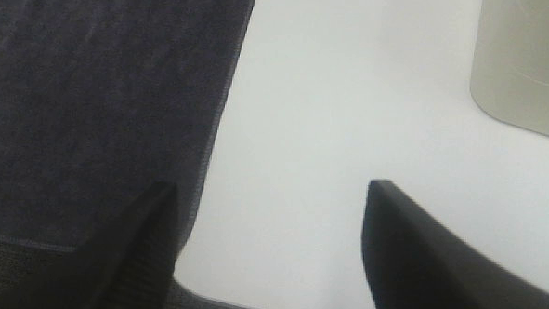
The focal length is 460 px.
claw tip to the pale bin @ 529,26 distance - 26.4 cm
